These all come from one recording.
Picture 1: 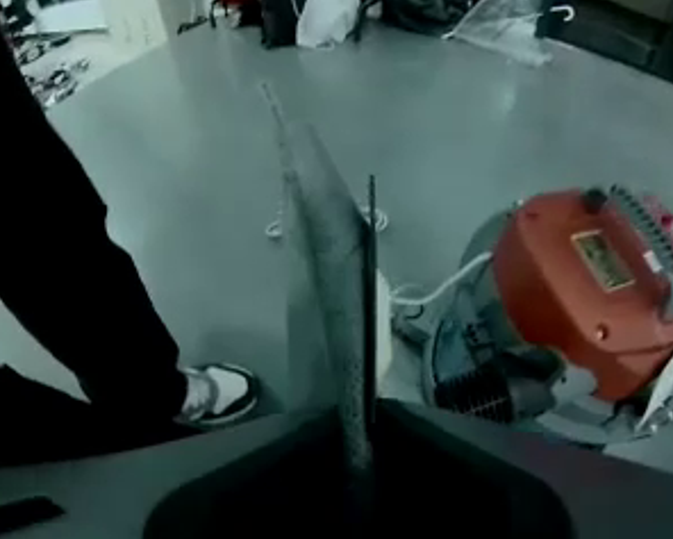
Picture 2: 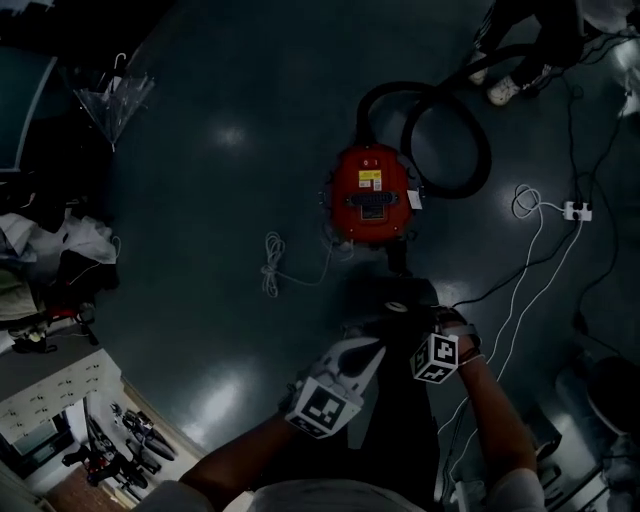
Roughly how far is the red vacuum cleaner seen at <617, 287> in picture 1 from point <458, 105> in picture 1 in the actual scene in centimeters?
Looks like 116 cm.

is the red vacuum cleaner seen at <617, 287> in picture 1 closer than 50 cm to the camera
yes

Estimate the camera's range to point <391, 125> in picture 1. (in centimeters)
Its depth is about 112 cm.

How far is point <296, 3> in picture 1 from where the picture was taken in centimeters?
It's roughly 141 cm from the lens.

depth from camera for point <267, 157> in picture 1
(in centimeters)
The camera is 106 cm from point <267, 157> in picture 1.

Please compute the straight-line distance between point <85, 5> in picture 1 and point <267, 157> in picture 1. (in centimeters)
Roughly 434 cm.

